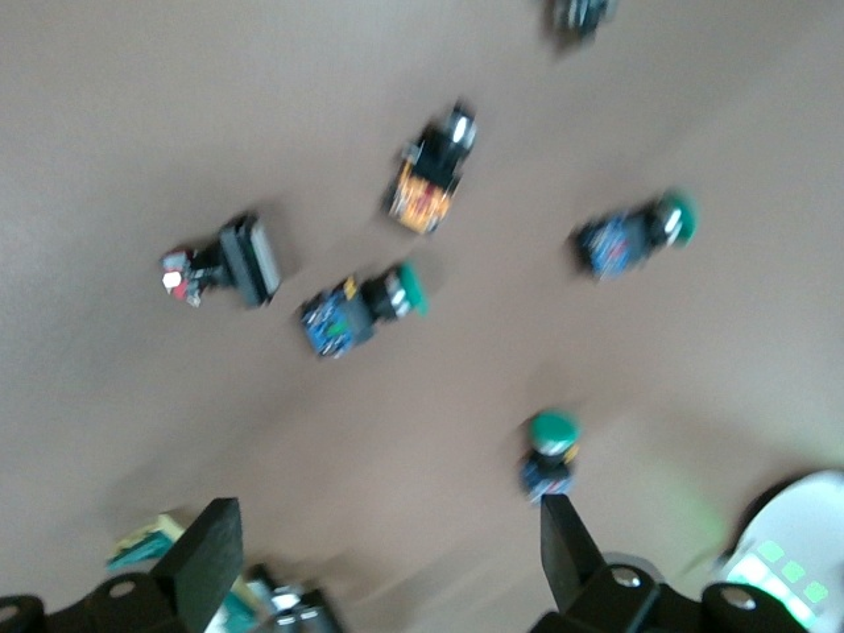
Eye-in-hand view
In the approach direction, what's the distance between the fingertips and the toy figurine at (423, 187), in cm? 15.4 cm
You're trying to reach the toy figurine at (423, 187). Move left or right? Right
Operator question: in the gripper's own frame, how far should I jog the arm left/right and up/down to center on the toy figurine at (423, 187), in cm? Right: 1.2 cm, up: 12.0 cm
